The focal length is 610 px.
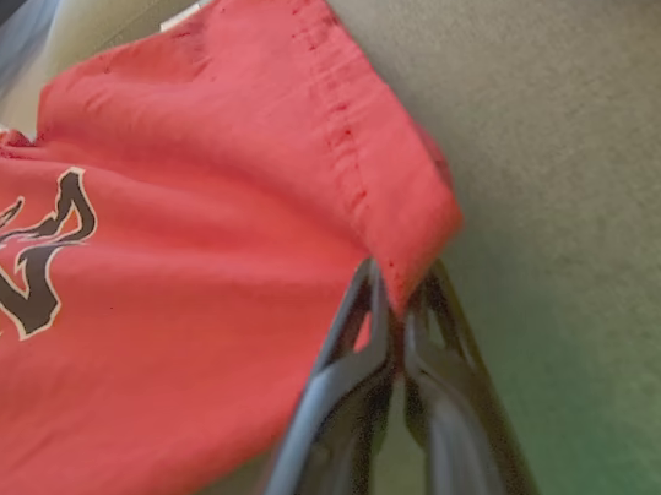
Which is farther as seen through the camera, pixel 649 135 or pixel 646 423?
pixel 649 135

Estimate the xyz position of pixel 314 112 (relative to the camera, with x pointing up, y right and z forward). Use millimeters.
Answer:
(40, -4, 181)

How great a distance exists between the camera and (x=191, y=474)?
0.155 m

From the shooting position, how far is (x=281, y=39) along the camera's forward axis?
224 mm

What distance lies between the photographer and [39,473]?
0.186 m

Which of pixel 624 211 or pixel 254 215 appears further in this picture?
pixel 254 215

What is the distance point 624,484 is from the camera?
0.386ft

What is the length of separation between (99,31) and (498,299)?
57.4 cm

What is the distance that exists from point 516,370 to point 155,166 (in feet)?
0.508

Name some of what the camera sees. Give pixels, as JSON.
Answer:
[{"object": "cloth", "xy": [402, 284]}]

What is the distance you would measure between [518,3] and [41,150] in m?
0.234

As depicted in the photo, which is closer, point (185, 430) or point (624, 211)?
point (624, 211)

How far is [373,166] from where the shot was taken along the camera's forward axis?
14.6 centimetres

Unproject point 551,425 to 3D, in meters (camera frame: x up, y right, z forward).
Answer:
(-0.037, 0.046, 0.129)

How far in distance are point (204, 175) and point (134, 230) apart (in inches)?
1.22

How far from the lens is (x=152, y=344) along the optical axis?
0.184 m

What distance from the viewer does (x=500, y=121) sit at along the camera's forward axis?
0.166 m

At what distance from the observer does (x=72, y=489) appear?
0.174 metres
